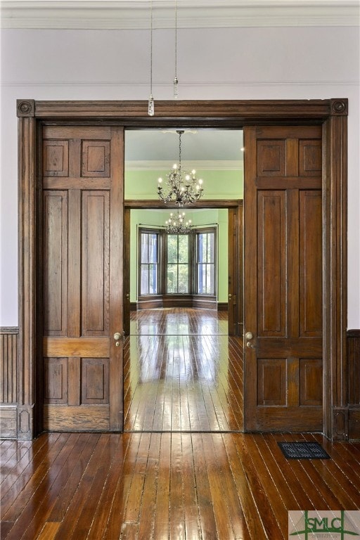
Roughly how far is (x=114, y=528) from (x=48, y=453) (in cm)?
117

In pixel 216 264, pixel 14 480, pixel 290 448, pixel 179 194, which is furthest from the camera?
pixel 216 264

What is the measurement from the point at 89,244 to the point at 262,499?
99.1 inches

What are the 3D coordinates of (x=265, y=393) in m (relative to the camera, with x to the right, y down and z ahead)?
(0.80, 1.16, 3.58)

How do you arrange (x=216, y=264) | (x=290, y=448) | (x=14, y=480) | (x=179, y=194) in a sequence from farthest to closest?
(x=216, y=264)
(x=179, y=194)
(x=290, y=448)
(x=14, y=480)

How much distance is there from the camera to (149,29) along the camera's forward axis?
11.5 feet

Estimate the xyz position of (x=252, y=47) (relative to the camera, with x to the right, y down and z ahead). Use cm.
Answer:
(67, -204, 350)

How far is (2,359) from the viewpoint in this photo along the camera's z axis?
3494mm

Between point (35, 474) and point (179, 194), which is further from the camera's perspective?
point (179, 194)

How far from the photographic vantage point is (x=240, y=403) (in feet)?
14.2

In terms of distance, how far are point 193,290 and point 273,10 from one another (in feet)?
36.4

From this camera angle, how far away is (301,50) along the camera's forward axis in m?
3.49

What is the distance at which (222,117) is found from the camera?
3502mm

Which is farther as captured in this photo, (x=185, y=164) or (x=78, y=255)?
(x=185, y=164)

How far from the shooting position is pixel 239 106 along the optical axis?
11.4 feet

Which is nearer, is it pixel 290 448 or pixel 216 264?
pixel 290 448

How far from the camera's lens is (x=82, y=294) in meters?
3.64

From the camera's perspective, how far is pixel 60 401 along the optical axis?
359cm

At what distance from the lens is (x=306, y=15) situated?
3.43m

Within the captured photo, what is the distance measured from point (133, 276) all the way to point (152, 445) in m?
9.59

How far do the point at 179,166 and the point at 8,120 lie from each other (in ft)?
16.2

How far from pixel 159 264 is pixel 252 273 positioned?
10441mm

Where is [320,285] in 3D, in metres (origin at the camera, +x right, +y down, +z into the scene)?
(1.32, 0.15, 3.59)
